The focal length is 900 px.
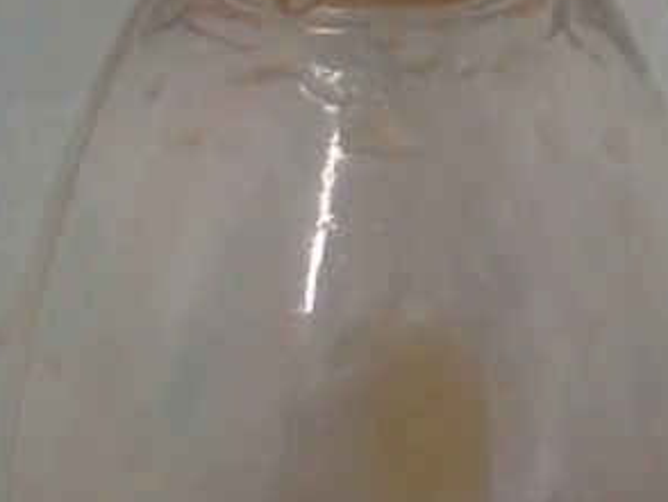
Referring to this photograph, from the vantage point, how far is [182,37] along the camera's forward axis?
0.267ft

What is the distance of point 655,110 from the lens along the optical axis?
9.1 centimetres

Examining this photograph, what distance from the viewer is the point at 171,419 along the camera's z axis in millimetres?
65

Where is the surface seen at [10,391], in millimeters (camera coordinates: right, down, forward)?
(-38, 17, 106)

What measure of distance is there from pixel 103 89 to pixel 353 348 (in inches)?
2.07

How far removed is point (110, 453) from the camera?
0.067 metres

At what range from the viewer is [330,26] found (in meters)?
0.075

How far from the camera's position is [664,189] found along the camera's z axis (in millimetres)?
88

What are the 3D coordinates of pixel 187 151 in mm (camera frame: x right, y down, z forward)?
(-12, -8, 75)

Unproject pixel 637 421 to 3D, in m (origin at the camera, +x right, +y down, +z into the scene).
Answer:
(0.024, 0.013, 0.069)

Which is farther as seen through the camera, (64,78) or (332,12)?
(64,78)

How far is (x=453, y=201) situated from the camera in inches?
2.70

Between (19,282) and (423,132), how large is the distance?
5.8cm

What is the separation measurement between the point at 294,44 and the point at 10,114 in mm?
47

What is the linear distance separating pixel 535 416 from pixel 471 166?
2.0cm

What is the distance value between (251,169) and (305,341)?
0.015 meters

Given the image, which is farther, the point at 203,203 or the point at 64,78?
the point at 64,78

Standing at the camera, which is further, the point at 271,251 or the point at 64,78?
the point at 64,78

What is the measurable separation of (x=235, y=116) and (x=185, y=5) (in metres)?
0.015

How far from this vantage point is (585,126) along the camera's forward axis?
78mm

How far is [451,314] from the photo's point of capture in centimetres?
6.5
